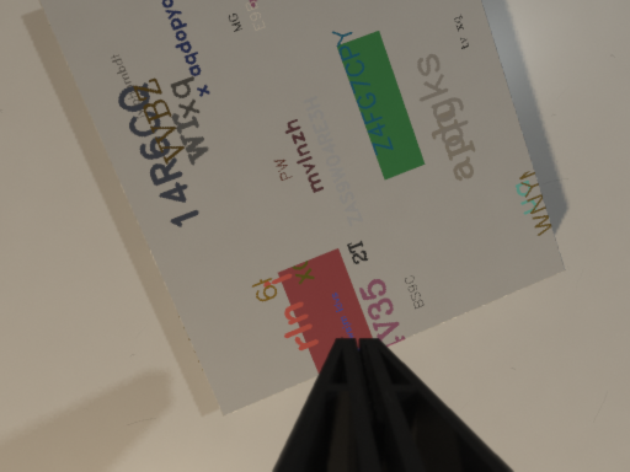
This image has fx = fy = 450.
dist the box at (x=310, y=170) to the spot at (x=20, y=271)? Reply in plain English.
Best guess: 5.8 inches.
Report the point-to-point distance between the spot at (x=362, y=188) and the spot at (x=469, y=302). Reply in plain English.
Best guess: 3.1 inches.
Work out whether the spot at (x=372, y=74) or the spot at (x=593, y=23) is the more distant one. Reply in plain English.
I think the spot at (x=593, y=23).
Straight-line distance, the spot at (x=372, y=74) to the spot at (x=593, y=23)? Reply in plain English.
Looks like 5.2 inches.
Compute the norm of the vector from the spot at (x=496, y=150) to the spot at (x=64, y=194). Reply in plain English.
Around 8.2 inches, point to point.
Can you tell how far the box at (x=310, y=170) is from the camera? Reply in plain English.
Depth: 8.1 inches.
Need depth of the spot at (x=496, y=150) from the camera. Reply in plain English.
Maybe 8.5 inches.
